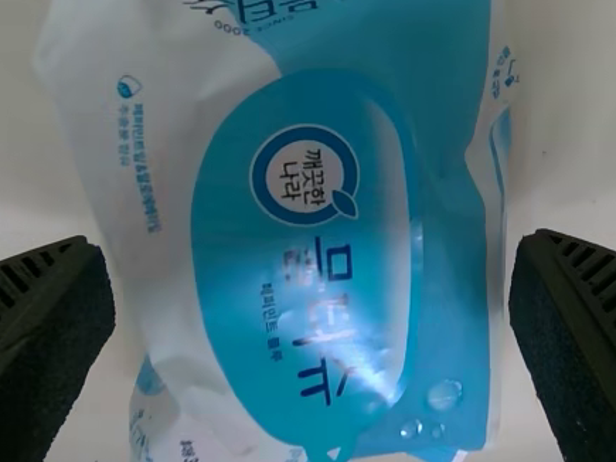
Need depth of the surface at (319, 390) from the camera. Approx. 11.1cm
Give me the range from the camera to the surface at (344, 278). Approx. 10.3cm
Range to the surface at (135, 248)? Approx. 10.4cm
